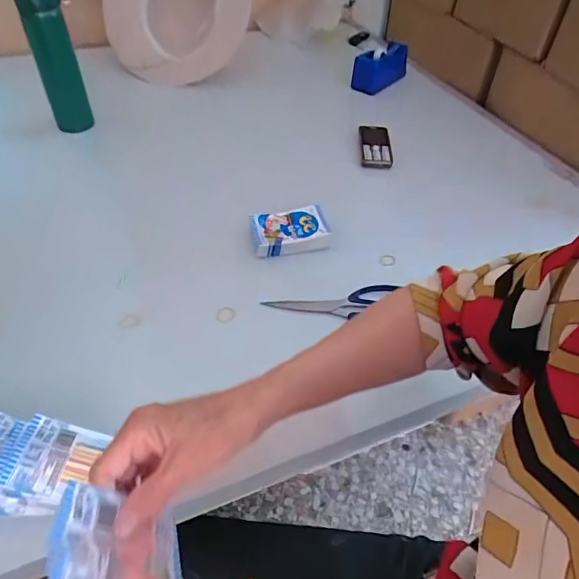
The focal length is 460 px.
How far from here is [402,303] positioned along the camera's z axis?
1.287 ft

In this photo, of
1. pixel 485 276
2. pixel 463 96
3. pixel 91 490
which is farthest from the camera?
pixel 463 96

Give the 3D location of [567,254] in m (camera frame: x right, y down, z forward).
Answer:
(0.174, -0.022, 0.285)

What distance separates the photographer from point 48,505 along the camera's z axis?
1.288 ft

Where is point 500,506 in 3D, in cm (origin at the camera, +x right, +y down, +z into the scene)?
(12.3, 12.6, 26.5)

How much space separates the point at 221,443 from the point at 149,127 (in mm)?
1194

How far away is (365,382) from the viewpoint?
0.395 m

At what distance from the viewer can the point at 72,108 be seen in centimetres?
85.3

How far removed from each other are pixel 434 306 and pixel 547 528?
192mm

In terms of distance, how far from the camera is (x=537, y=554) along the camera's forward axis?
0.779ft

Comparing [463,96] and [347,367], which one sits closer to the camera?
[347,367]

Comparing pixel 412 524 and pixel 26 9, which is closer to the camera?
pixel 26 9

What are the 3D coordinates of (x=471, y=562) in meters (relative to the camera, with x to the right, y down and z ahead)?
(0.160, 0.239, 0.399)

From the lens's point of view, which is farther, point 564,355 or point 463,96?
point 463,96

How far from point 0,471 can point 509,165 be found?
116.2 centimetres

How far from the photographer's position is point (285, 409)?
1.145ft

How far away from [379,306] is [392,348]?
0.037 m

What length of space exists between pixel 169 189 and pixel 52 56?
2.371 ft

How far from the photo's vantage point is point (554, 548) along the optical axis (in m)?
0.230

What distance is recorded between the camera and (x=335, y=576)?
19.94 inches

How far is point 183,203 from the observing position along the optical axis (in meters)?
1.541

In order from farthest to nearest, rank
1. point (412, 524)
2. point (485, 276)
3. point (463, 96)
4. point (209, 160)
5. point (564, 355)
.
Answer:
point (209, 160) > point (463, 96) > point (412, 524) > point (485, 276) > point (564, 355)

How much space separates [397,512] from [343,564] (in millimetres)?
627
